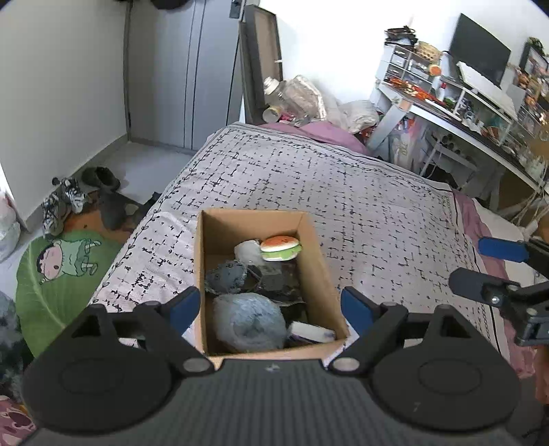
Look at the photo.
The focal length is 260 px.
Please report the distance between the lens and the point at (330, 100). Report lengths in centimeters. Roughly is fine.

96 cm.

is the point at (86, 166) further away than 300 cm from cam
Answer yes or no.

No.

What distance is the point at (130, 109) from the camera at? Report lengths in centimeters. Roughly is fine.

135 cm.

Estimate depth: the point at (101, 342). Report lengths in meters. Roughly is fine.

0.06 m.

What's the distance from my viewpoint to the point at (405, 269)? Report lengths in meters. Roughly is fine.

0.45 m.

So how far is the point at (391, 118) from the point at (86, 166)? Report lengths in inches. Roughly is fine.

60 in.

